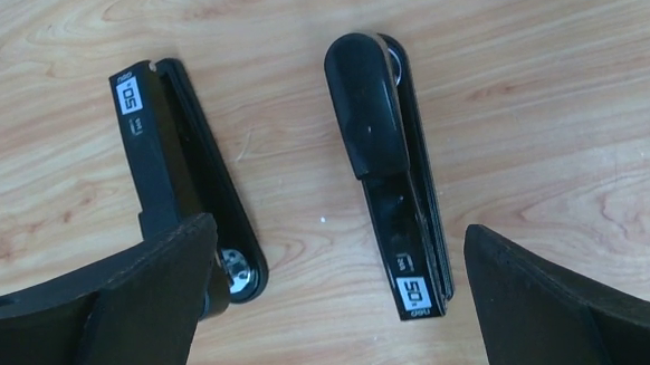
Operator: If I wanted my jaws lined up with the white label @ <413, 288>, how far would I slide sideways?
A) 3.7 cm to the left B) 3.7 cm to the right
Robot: B)
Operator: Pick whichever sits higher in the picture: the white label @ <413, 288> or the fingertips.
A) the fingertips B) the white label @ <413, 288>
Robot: A)
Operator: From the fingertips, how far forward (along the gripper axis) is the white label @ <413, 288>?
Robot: 1.5 cm
